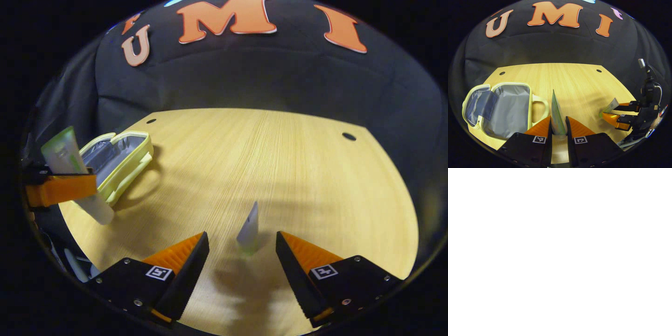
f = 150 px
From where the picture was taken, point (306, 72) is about 14.3 inches away.
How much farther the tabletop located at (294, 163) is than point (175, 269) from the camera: 9.0 inches.
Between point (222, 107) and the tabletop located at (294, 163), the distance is 18.7 inches.
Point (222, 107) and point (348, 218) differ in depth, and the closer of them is point (348, 218).
